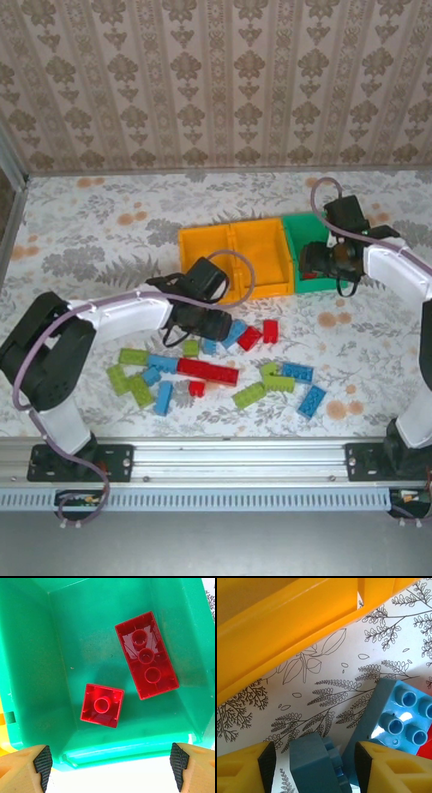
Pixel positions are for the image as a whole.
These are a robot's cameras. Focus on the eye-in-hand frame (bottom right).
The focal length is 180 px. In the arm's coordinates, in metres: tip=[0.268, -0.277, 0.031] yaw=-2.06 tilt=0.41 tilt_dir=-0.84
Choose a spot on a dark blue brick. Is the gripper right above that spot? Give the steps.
Dark blue brick: at (310, 762)
Going straight down, the gripper lands at: (315, 749)
Gap right in the image: about -0.004 m
Gap up in the image: about 0.001 m
Image right, in the arm's axes = (cos(yaw), sin(yaw)) = (cos(-2.06), sin(-2.06)) = (-0.470, -0.883)
Image up, in the arm's axes = (-sin(yaw), cos(yaw)) = (0.883, -0.470)
Move = gap right * image right + gap up * image up = -0.004 * (-0.470, -0.883) + 0.001 * (0.883, -0.470) = (0.003, 0.003) m
New position = tip + move = (0.268, -0.277) + (0.003, 0.003) = (0.271, -0.274) m
Distance to move = sqrt(0.003^2 + 0.003^2) = 0.004 m
Lined up (within 0.02 m)? 0.004 < 0.02, so yes
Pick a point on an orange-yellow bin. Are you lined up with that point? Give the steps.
Orange-yellow bin: at (256, 645)
Going straight down, the gripper lands at: (315, 749)
Gap right in the image: about -0.025 m
Gap up in the image: about 0.051 m
Image right, in the arm's axes = (cos(yaw), sin(yaw)) = (cos(-2.06), sin(-2.06)) = (-0.470, -0.883)
Image up, in the arm's axes = (-sin(yaw), cos(yaw)) = (0.883, -0.470)
Move = gap right * image right + gap up * image up = -0.025 * (-0.470, -0.883) + 0.051 * (0.883, -0.470) = (0.057, -0.002) m
New position = tip + move = (0.268, -0.277) + (0.057, -0.002) = (0.325, -0.279) m
Distance to move = sqrt(0.057^2 + (-0.002)^2) = 0.057 m
Lined up (within 0.02 m)? 0.057 >= 0.02, so no
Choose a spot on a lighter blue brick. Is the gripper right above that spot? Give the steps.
Lighter blue brick: at (395, 712)
Going straight down, the gripper lands at: (315, 749)
Gap right in the image: about 0.046 m
Gap up in the image: about 0.019 m
Image right, in the arm's axes = (cos(yaw), sin(yaw)) = (cos(-2.06), sin(-2.06)) = (-0.470, -0.883)
Image up, in the arm's axes = (-sin(yaw), cos(yaw)) = (0.883, -0.470)
Move = gap right * image right + gap up * image up = 0.046 * (-0.470, -0.883) + 0.019 * (0.883, -0.470) = (-0.005, -0.050) m
New position = tip + move = (0.268, -0.277) + (-0.005, -0.050) = (0.263, -0.327) m
Distance to move = sqrt((-0.005)^2 + (-0.050)^2) = 0.050 m
Lined up (within 0.02 m)? 0.050 >= 0.02, so no
